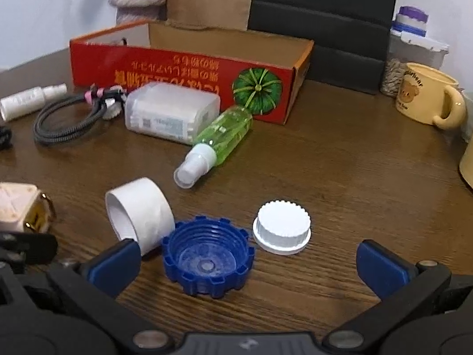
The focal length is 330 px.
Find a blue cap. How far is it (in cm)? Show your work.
Position in the image: (208, 255)
Endpoints: (162, 252), (252, 261)
Apparent size = sqrt((252 - 162)**2 + (261 - 252)**2) = 90 px
Real size ~ 5.3 cm
Distance from the camera = focal length * real size / apparent size = 330 * 5.3 / 90 = 19.4 cm
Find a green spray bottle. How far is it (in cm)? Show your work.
Position in the image: (217, 140)
Endpoints: (198, 136), (225, 158)
Apparent size = sqrt((225 - 198)**2 + (158 - 136)**2) = 35 px
Real size ~ 3.2 cm
Distance from the camera = focal length * real size / apparent size = 330 * 3.2 / 35 = 30.2 cm
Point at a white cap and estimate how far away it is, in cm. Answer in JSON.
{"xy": [282, 224], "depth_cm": 22.2}
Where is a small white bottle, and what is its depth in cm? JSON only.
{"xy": [26, 102], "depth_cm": 34.2}
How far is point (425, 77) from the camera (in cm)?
44.8
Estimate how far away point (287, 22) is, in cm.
55.7
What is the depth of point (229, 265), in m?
0.187
